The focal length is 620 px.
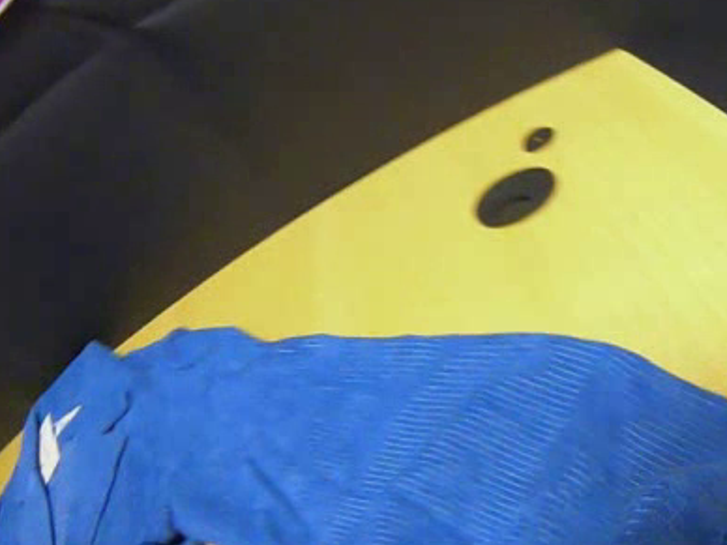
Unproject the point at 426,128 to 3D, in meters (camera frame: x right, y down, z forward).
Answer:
(0.043, -0.127, 0.461)

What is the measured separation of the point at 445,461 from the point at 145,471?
0.766ft

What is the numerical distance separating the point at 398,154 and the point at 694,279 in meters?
0.300

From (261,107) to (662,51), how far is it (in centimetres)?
31.9

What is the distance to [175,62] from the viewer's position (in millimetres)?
400

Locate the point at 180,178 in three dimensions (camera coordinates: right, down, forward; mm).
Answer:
(-153, -85, 469)

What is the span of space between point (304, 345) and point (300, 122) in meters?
0.203

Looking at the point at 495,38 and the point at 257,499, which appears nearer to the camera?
the point at 257,499

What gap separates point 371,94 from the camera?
438mm

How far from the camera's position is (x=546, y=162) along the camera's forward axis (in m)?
0.344

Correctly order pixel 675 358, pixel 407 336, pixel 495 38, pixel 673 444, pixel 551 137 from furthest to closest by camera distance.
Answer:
pixel 495 38
pixel 551 137
pixel 407 336
pixel 675 358
pixel 673 444

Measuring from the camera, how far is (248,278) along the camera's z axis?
0.479 m

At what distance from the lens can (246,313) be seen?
1.426ft

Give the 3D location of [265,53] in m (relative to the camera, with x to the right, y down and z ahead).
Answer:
(-0.084, -0.173, 0.405)

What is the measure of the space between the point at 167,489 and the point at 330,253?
20.3cm

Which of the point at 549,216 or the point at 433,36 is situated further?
the point at 433,36

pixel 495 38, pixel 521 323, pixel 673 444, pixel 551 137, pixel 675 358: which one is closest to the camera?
pixel 673 444

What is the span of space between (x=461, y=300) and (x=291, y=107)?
0.237 m

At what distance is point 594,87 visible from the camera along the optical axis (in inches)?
15.19

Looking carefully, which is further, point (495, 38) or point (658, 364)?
point (495, 38)

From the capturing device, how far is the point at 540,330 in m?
0.250

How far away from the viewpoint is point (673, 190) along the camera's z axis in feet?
0.866

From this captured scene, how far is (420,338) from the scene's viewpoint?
0.290 meters
